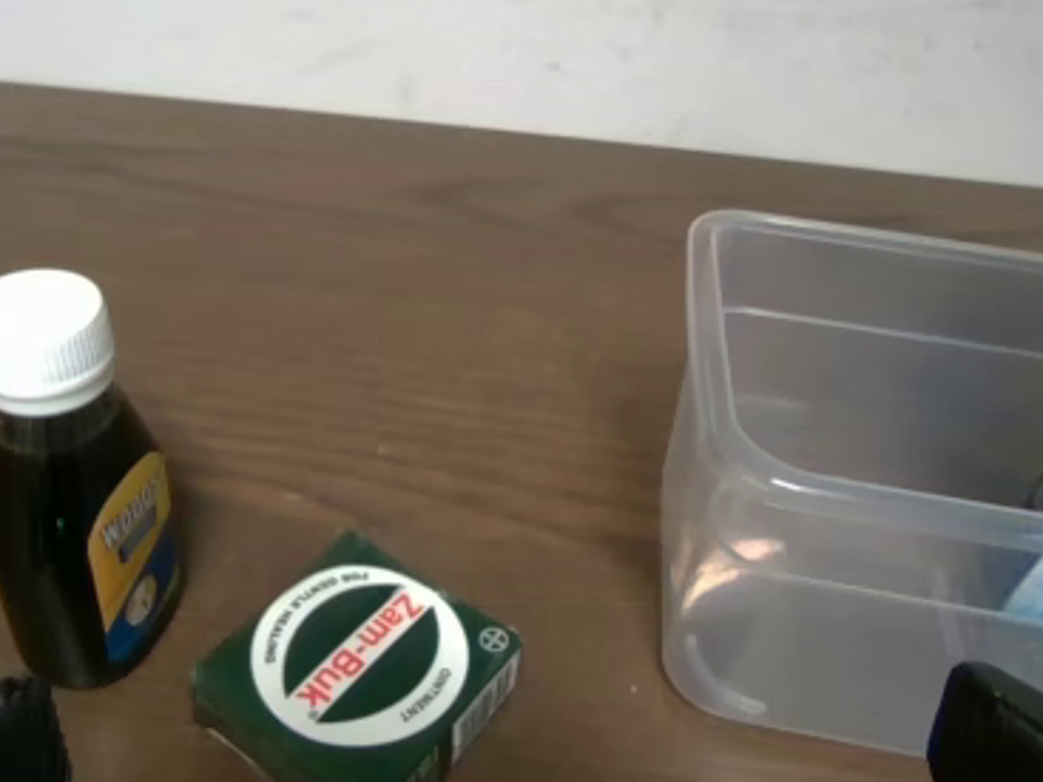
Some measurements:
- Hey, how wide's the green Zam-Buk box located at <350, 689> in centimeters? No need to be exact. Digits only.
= 6
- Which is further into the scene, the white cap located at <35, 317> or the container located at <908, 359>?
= container
